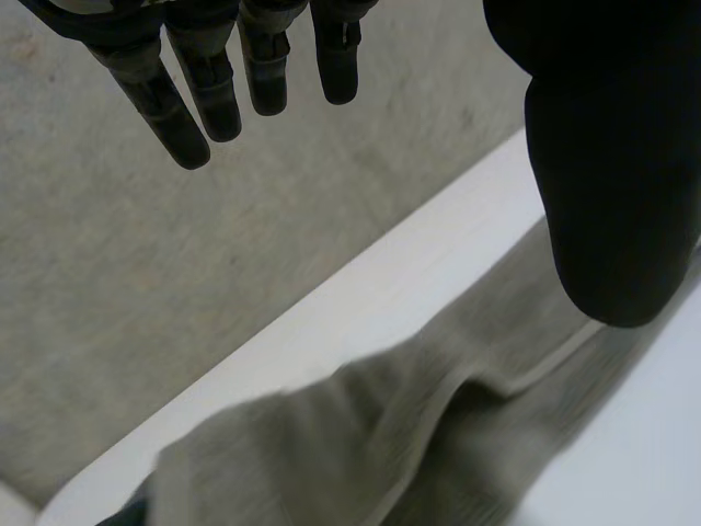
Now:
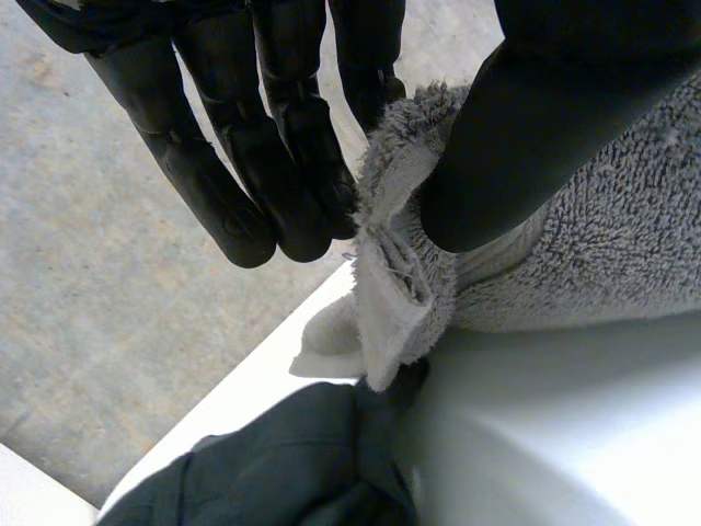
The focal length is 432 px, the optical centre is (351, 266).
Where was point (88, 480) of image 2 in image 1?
[31, 480]
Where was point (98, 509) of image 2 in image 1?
[38, 511]
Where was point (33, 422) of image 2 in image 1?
out of view
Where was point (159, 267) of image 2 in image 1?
[132, 269]
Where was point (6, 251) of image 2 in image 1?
out of view
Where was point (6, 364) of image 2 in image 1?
out of view
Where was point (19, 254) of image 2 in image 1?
out of view
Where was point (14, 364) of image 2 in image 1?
out of view
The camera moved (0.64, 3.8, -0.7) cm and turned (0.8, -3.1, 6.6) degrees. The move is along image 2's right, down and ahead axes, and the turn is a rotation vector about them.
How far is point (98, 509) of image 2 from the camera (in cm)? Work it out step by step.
In image 1: (38, 511)
Lens distortion: small
With the camera's turn undone = (38, 511) rotated by (-0.8, 3.1, -6.6) degrees = (99, 543)
Parallax in y = 543 - 509 = 34 px
Pixels from centre = 543 - 266 = 277 px
Depth = (focal length * move down - pixels from centre * move ahead) / parallax = (432 * 3.8 - 277 * (-0.7)) / 34 = (1641.6 - (-193.9)) / 34 = 1835.5 / 34 = 54.0 cm
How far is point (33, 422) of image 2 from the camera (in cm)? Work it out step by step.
In image 1: out of view, so can't triangulate
Depth by eye ≈ 50.4 cm
